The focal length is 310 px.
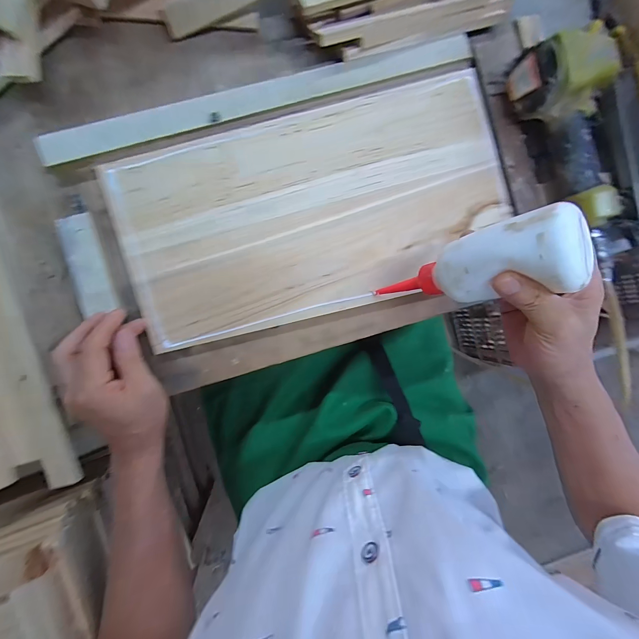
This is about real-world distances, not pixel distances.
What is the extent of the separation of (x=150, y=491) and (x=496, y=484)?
4.135 feet

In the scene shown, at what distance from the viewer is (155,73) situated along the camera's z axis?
32.0cm

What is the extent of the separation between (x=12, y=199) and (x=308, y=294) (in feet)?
1.00

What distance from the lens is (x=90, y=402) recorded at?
254 mm

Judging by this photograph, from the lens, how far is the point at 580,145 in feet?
1.06

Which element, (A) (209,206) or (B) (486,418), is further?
(B) (486,418)

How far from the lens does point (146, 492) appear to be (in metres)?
0.28

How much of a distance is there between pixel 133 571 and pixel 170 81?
0.47 meters

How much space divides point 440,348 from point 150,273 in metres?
0.41

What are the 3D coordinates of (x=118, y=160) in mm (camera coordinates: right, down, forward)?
(-200, -158, 304)

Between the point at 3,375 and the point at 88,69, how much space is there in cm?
31.9

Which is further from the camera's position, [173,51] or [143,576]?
[173,51]

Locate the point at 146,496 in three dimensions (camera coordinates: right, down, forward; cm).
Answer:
(-16.0, 16.3, 28.2)

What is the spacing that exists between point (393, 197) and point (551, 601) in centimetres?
33.7

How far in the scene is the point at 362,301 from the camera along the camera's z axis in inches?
13.42

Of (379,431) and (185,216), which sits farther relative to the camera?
(379,431)

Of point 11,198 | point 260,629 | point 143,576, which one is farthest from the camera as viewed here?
point 11,198

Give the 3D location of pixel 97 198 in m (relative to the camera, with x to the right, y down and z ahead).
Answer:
(-0.224, -0.122, 0.309)

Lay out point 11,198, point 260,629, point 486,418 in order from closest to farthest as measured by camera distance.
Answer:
1. point 260,629
2. point 11,198
3. point 486,418

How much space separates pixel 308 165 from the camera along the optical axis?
1.107ft

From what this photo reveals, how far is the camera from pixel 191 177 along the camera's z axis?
0.31 meters

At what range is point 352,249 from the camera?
0.34m

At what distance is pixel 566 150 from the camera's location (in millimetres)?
329
